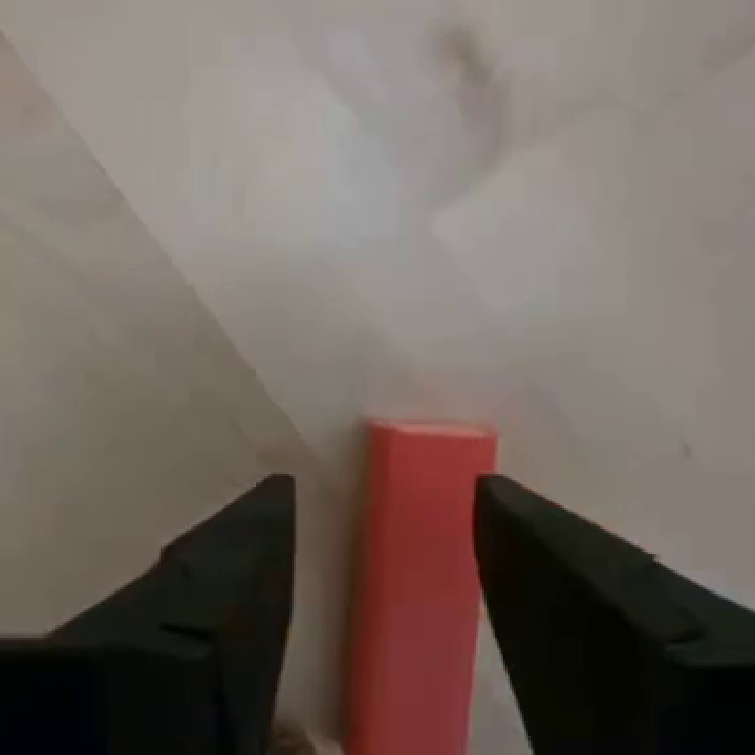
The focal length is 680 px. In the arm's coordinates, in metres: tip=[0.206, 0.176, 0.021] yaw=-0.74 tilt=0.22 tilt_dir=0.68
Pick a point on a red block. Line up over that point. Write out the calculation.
Red block: pixel (416, 577)
Where the gripper would land: (377, 462)
Offset right in the picture: about 0.007 m
Offset up in the picture: about -0.023 m
Picture right, in the arm's axes = (cos(yaw), sin(yaw)) = (cos(-0.74), sin(-0.74)) = (0.738, -0.674)
Picture up, in the arm's axes = (-sin(yaw), cos(yaw)) = (0.674, 0.738)
Move = offset right * picture right + offset up * picture up = 0.007 * (0.738, -0.674) + (-0.023) * (0.674, 0.738) = (-0.010, -0.022) m
New position = tip + move = (0.206, 0.176) + (-0.010, -0.022) = (0.196, 0.154) m
Length of the move = sqrt((-0.010)^2 + (-0.022)^2) = 0.024 m
Lined up before the move (within 0.02 m)? 0.024 >= 0.02, so no
